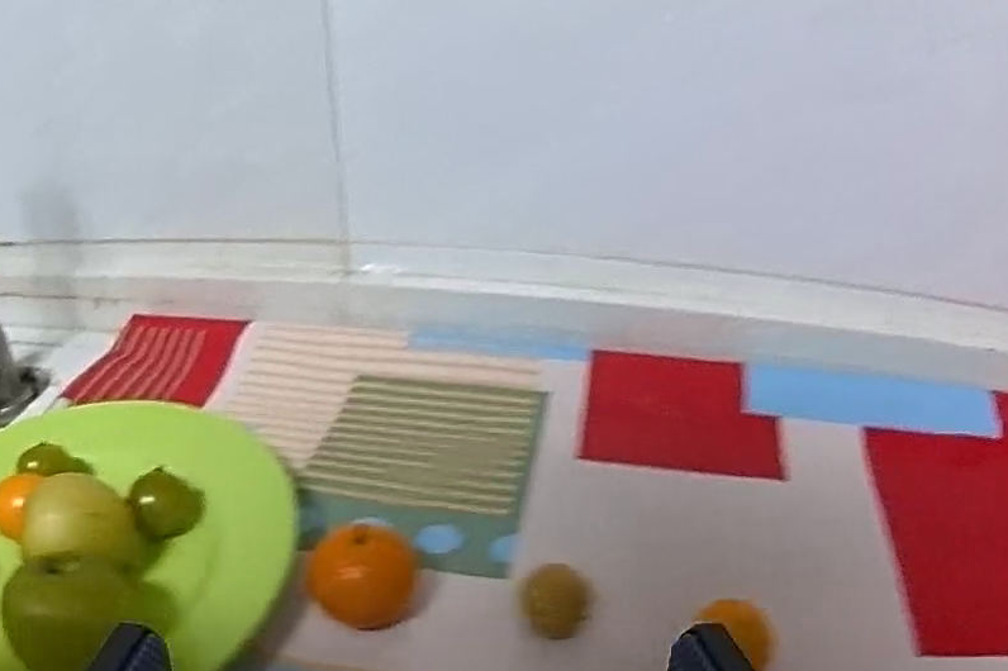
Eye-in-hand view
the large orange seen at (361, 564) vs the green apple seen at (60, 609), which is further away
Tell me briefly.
The large orange is farther.
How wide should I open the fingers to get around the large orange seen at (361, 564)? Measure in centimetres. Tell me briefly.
Around 4.0 centimetres, I'd say.
